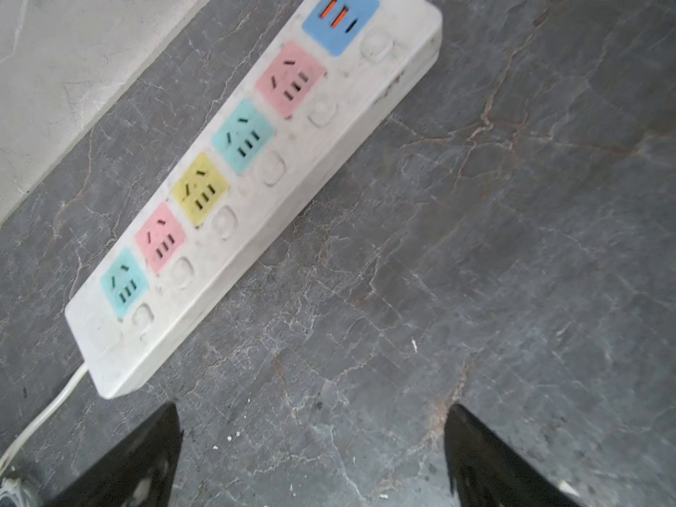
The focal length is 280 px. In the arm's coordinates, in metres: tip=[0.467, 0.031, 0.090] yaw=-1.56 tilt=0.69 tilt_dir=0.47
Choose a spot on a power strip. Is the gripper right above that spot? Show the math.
Power strip: at (349, 55)
Where the gripper would land: (362, 365)
Error right in the image ≈ 0.003 m
Error up in the image ≈ 0.156 m
Image right, in the arm's axes = (cos(yaw), sin(yaw)) = (cos(-1.56), sin(-1.56)) = (0.011, -1.000)
Image up, in the arm's axes = (-sin(yaw), cos(yaw)) = (1.000, 0.011)
Move = error right × image right + error up × image up = 0.003 × (0.011, -1.000) + 0.156 × (1.000, 0.011) = (0.156, -0.001) m
New position = tip + move = (0.467, 0.031) + (0.156, -0.001) = (0.623, 0.030) m
Distance to move = √(0.156² + (-0.001)²) = 0.156 m
Lined up (within 0.02 m)? 0.156 ≥ 0.02, so no
